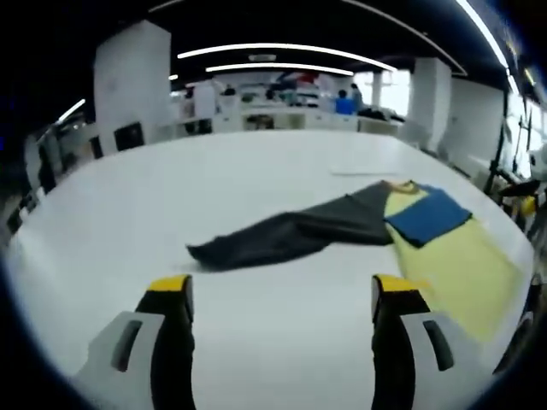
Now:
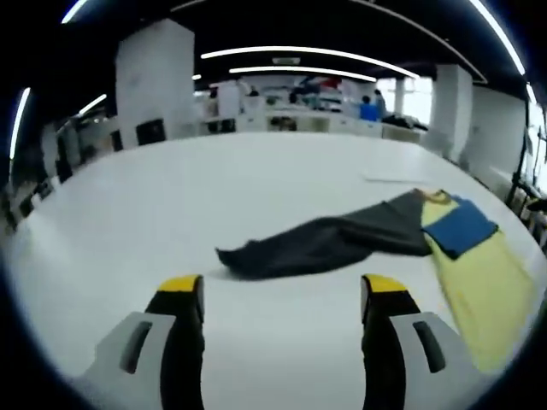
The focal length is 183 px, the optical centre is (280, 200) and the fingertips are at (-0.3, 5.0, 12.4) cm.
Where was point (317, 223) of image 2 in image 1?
[278, 218]
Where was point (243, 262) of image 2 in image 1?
[210, 256]
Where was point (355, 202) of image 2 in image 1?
[320, 196]
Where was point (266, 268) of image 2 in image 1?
[231, 260]
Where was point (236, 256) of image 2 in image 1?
[204, 251]
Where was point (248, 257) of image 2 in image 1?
[215, 251]
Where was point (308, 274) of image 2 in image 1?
[269, 264]
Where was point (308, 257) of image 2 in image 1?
[269, 249]
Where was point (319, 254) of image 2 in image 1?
[278, 246]
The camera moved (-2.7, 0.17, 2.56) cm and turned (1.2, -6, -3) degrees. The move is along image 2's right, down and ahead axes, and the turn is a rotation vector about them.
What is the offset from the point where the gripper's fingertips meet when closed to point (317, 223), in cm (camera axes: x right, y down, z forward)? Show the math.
Same point in image 1: (278, 218)
Lens distortion: small
Corrected for the turn = (278, 218) rotated by (-1.2, 6, 3) degrees = (296, 222)
Disparity in x = 296 - 317 = -21 px
Pixels from centre = 296 - 280 = 16 px
Depth = (focal length * move right - pixels from centre * move ahead) / disparity = (183 * (-2.7) - 16 * 2.56) / (-21) = (-494.1 - 40.96) / (-21) = -535.06 / (-21) = 25.5 cm
Right of the camera = (x - centre x) * depth / focal length = (317 - 280) * 25.5 / 183 = 5.2 cm
Down from the camera = (y - centre y) * depth / focal length = (223 - 200) * 25.5 / 183 = 3.2 cm
Offset = (right, down, depth) - fingertips = (5.2, 3.2, 25.5) - (-0.3, 5.0, 12.4) = (5.5, -1.8, 13.1) cm
If I closed now, would that point be between the fingertips? no
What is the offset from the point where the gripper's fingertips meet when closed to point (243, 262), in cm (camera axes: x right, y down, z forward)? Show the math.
Same point in image 1: (210, 256)
Lens distortion: too large to triangulate
Depth ~ 18.5 cm
Right of the camera ~ -4.0 cm
Down from the camera ~ 6.6 cm
Offset = (right, down, depth) - fingertips = (-4.0, 6.6, 18.5) - (-0.3, 5.0, 12.4) = (-3.7, 1.6, 6.1) cm
If I closed now, would that point be between the fingertips? no
